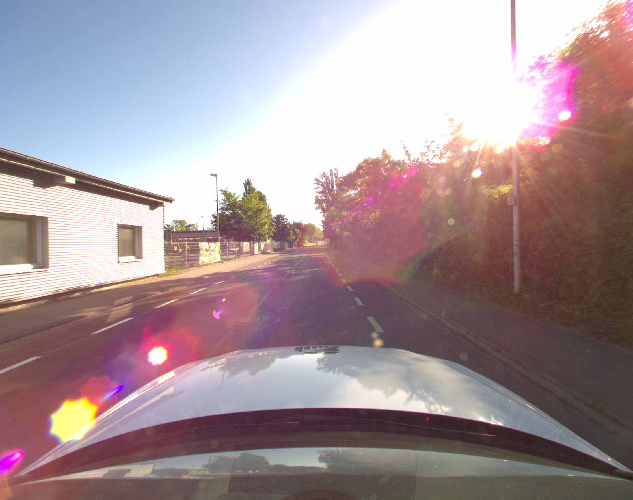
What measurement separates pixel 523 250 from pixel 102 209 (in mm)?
12684

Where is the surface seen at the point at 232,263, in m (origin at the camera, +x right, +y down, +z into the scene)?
(-6.30, 1.01, 20.53)

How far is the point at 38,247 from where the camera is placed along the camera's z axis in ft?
24.7

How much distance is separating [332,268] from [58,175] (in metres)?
11.6

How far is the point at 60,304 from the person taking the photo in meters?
7.37

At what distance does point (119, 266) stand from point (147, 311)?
541cm

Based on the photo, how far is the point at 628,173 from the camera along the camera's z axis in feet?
14.1

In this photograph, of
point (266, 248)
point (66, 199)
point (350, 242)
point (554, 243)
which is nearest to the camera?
point (554, 243)

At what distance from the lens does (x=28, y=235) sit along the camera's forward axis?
24.8 feet

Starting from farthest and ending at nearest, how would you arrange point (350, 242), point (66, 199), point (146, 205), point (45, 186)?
point (350, 242) > point (146, 205) > point (66, 199) > point (45, 186)

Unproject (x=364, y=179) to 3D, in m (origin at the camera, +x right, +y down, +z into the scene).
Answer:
(2.87, -4.16, 16.16)

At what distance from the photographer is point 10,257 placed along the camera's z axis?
23.5 feet

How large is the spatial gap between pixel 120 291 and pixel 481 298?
1094 centimetres

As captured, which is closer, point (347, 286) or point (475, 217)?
point (475, 217)

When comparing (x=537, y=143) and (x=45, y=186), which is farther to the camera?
(x=45, y=186)

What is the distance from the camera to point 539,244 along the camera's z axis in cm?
557

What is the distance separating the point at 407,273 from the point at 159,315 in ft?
30.5

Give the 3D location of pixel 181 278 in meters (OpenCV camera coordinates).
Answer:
(-6.25, 1.28, 12.65)

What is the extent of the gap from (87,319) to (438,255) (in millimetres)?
10189

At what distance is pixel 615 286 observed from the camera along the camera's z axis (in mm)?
4161

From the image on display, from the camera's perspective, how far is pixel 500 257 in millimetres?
6612

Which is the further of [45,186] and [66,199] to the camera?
[66,199]

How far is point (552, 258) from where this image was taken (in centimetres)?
528
